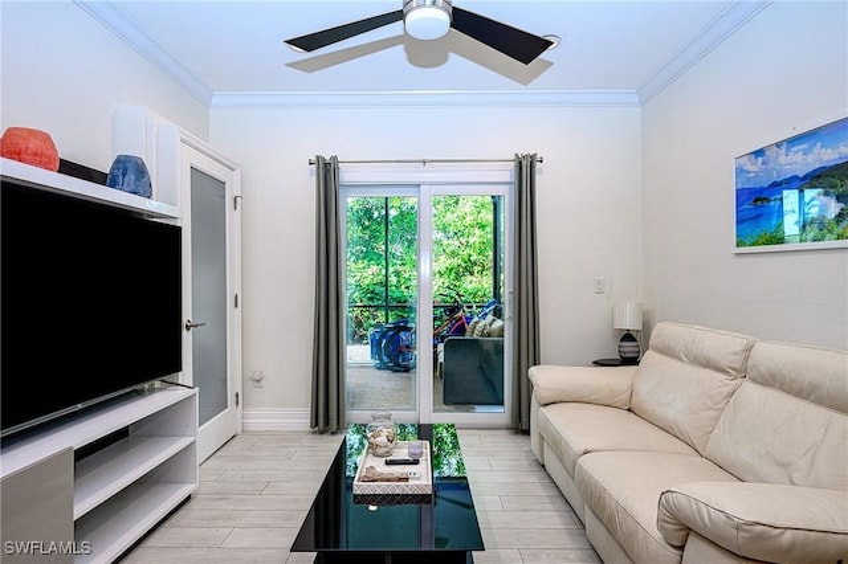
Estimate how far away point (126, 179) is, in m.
2.398
